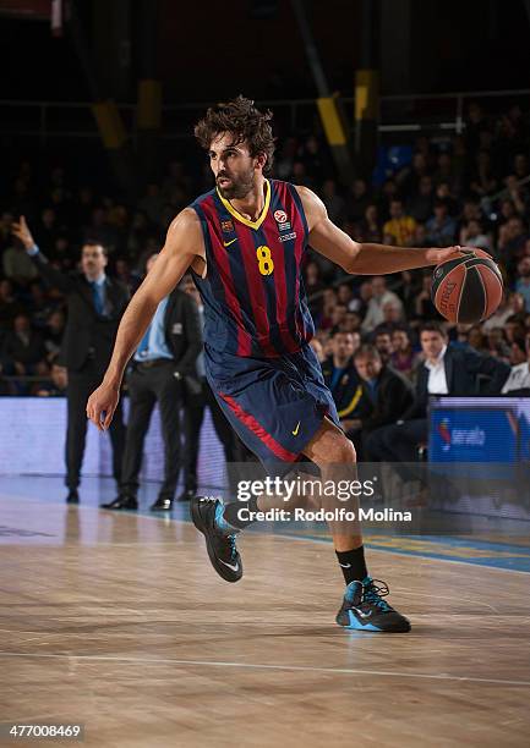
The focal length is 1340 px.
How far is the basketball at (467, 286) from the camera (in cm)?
545.7
